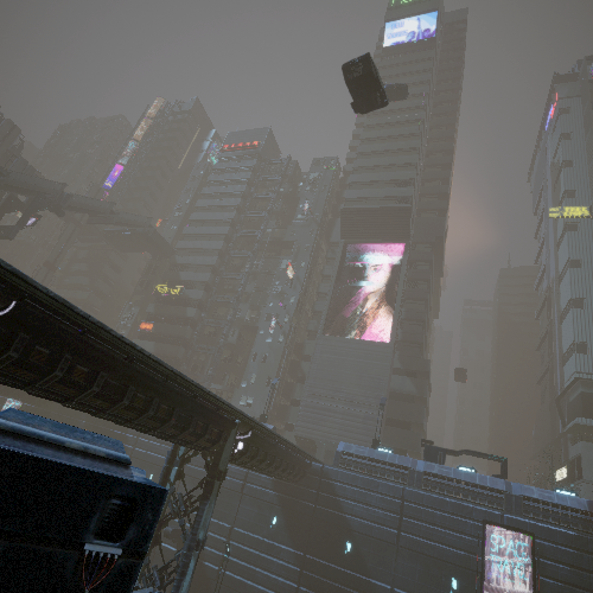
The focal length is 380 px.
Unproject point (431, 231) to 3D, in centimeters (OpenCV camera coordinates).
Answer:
(1855, -895, 5408)

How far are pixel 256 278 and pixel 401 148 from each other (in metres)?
27.9

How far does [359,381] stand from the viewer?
141 ft

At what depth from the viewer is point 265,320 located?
5305 cm

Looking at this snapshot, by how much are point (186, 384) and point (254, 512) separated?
1975cm

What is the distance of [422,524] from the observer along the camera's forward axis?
25479 millimetres

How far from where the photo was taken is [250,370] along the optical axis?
1951 inches

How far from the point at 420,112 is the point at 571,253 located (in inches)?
1132

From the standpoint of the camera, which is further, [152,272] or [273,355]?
[152,272]

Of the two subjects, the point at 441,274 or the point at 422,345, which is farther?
the point at 441,274

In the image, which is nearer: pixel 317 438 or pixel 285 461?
pixel 285 461

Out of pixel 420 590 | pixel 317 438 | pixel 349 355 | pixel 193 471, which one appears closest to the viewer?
pixel 420 590

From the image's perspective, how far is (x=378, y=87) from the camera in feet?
76.4

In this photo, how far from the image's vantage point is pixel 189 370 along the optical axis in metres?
52.4

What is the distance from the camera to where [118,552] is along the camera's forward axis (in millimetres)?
3910

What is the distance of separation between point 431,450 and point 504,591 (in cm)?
921

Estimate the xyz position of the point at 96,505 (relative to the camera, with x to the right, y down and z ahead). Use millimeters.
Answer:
(-2130, 2227, 3880)

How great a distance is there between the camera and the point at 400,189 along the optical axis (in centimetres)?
5175

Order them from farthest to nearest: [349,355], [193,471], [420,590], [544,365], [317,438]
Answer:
1. [544,365]
2. [349,355]
3. [317,438]
4. [193,471]
5. [420,590]

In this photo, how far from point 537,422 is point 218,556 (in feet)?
178

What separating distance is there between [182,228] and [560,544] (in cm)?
6350

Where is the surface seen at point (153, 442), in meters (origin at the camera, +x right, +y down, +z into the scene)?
(-13.32, 13.60, 34.27)

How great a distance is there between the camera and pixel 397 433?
1653 inches
